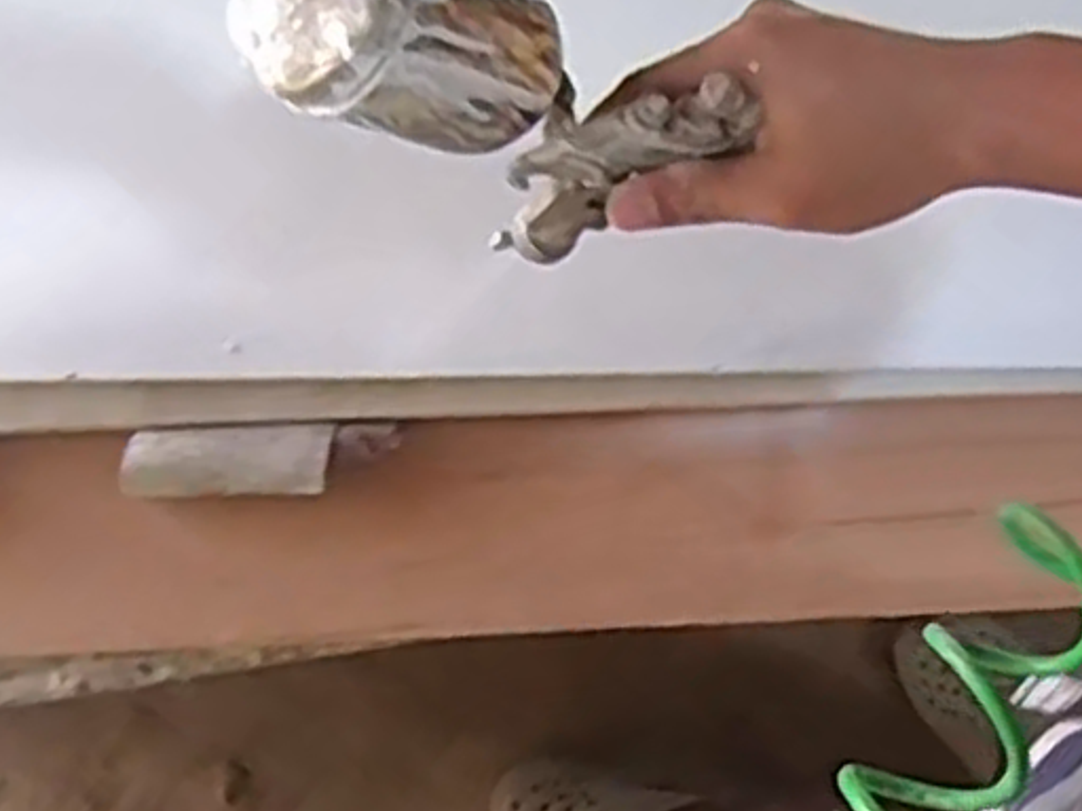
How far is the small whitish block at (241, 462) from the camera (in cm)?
70.3
